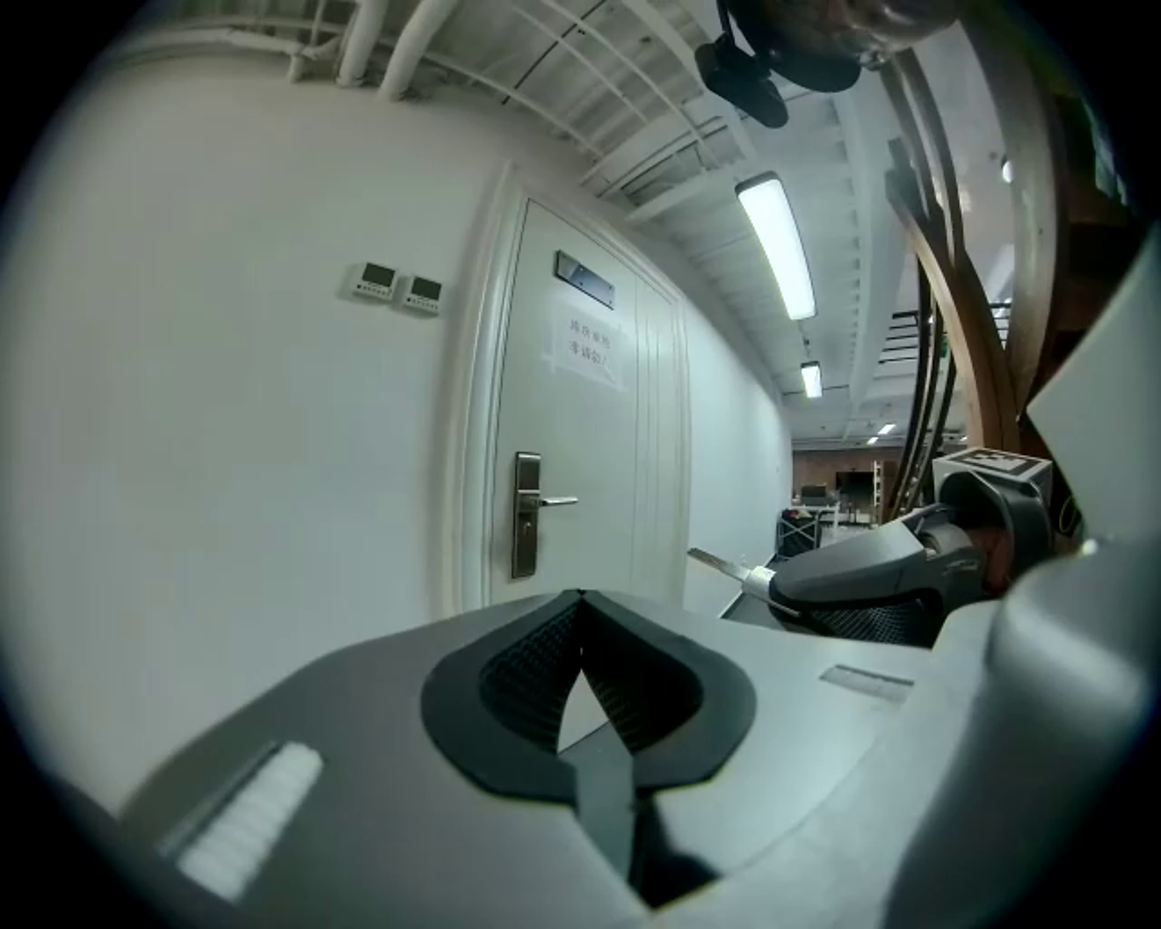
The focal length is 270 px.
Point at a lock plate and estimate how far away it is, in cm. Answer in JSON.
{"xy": [526, 519], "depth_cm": 69.1}
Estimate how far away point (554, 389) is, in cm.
76.8
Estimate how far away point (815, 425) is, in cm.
352.5
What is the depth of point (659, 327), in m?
1.161
